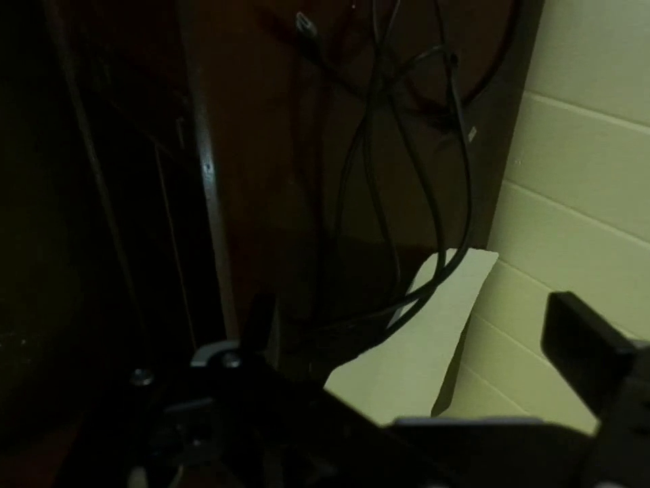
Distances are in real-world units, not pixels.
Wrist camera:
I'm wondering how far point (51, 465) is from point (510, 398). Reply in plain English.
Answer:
About 506 mm, straight-line.
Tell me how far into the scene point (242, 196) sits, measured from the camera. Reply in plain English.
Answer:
Roughly 273 mm.
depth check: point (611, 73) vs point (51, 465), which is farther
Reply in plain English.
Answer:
Point (51, 465) is the more distant one.
